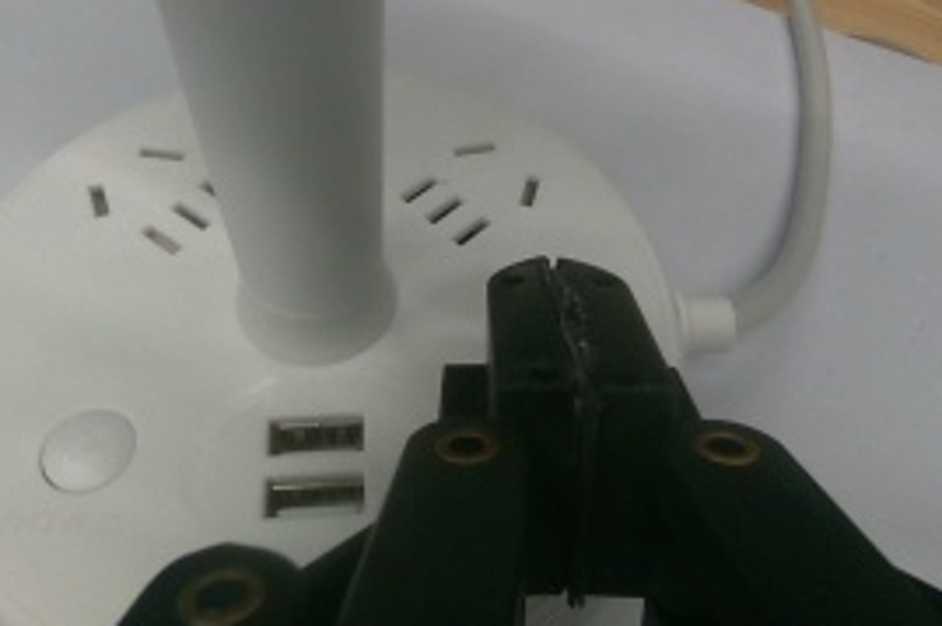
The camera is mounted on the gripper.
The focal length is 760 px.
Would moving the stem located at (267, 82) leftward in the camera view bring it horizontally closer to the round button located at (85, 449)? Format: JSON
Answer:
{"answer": "yes"}
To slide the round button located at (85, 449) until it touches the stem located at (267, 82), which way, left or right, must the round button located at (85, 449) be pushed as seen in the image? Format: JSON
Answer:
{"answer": "right"}
